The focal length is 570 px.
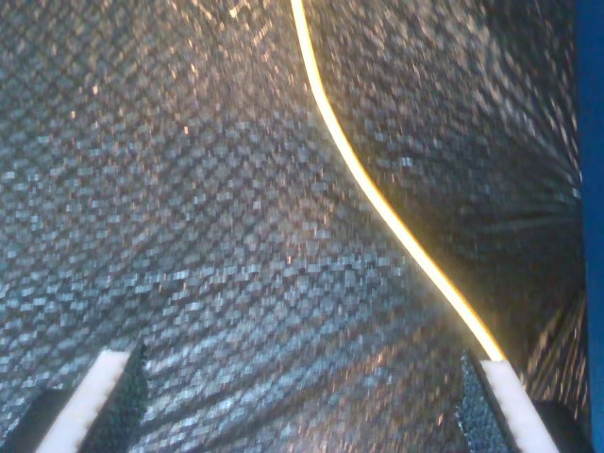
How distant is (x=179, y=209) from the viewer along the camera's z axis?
0.305m

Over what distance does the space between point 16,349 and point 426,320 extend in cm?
21.3

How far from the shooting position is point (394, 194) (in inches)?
12.55

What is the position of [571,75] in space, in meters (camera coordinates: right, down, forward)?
(0.151, -0.086, 0.334)

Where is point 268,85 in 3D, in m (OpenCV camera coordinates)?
(-0.022, -0.075, 0.311)

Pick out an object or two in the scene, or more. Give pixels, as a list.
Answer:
- cable (377, 202)

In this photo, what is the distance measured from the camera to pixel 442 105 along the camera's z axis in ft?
1.058

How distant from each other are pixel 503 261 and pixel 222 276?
157 millimetres

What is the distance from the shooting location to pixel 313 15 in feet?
1.028

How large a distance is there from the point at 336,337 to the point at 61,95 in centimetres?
19.1

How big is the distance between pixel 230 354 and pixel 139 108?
13.8cm

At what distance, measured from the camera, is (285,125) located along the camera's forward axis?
0.312 metres

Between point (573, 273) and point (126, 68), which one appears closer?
point (126, 68)

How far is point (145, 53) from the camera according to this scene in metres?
0.303

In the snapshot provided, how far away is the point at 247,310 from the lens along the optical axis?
305 millimetres

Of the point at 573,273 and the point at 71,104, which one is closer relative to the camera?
the point at 71,104

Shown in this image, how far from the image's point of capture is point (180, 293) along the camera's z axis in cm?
30.2
